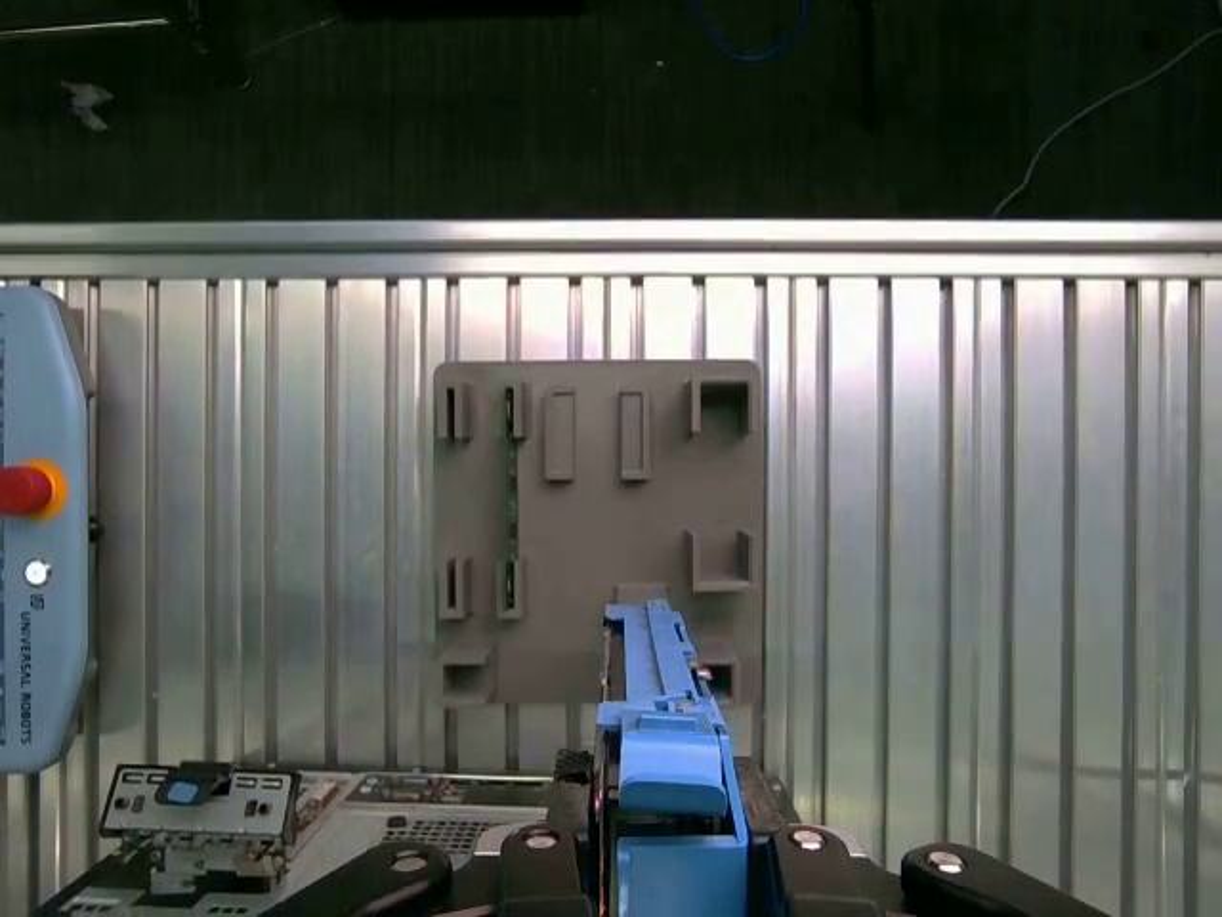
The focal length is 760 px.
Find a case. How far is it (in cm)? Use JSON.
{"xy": [289, 822], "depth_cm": 36.0}
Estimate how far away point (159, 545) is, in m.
0.493
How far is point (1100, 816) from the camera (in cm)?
48.7
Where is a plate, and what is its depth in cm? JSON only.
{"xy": [590, 535], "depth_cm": 47.7}
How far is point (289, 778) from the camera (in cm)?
36.4
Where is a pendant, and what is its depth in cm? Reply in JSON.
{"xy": [37, 556], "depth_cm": 44.9}
